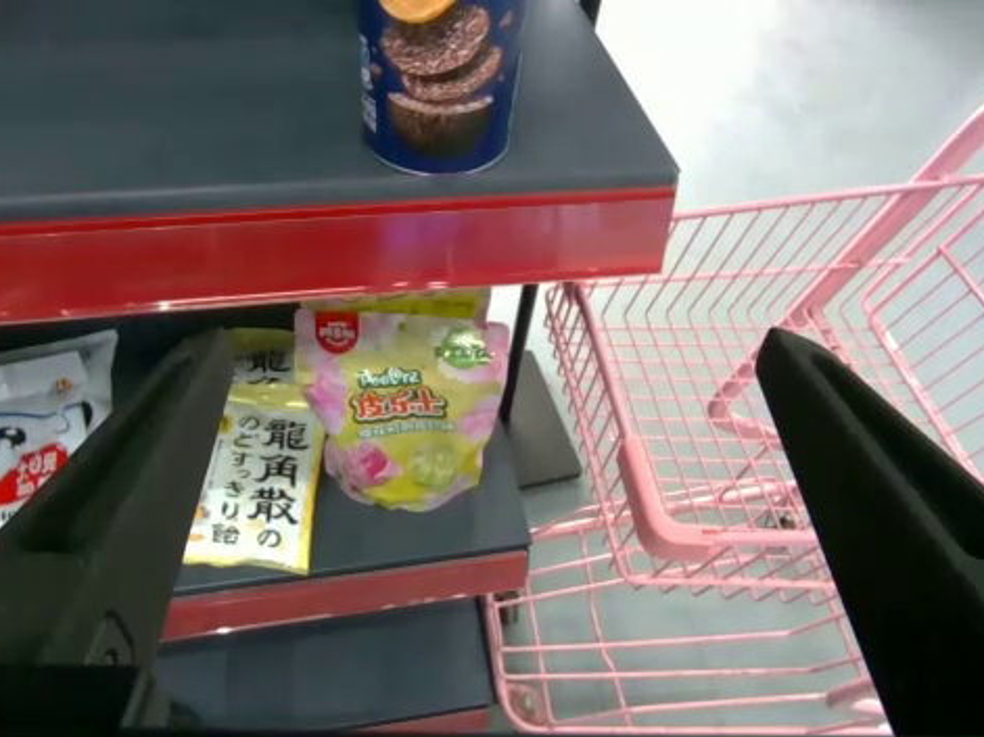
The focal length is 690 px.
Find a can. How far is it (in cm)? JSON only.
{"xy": [437, 42], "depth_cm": 24.5}
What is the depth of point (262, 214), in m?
0.277
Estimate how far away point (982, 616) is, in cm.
7.4
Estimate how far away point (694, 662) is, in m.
1.035
